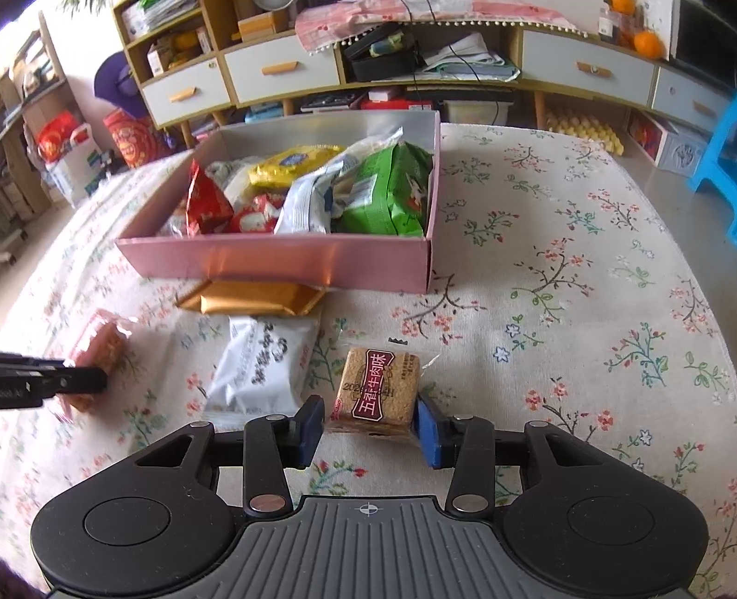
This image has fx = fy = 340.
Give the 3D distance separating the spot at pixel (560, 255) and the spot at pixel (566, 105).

~1220mm

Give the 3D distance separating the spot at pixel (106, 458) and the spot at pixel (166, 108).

~1325mm

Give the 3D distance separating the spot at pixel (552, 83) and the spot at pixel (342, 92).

~680mm

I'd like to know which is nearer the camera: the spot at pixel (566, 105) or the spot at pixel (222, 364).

The spot at pixel (222, 364)

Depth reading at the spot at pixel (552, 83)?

~792mm

